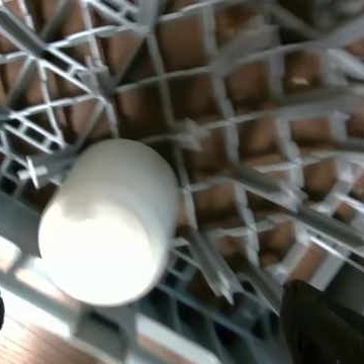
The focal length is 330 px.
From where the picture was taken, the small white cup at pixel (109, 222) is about 5.4 in away.
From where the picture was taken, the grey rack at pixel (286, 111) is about 8.8 in away.
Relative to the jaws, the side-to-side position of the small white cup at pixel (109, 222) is 0.4 in to the left.
